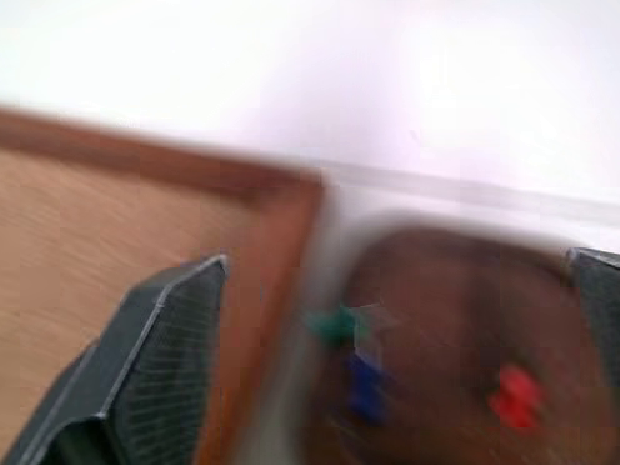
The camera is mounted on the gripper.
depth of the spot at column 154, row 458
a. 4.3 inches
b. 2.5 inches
b
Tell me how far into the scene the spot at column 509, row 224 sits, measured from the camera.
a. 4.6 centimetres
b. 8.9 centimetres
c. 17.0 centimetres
c
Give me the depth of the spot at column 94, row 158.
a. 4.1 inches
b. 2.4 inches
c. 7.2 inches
c
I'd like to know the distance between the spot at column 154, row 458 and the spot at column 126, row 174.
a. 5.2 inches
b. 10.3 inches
a
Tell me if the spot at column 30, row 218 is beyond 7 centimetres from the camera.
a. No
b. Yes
b
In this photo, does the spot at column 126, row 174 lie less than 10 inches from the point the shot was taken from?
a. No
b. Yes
b
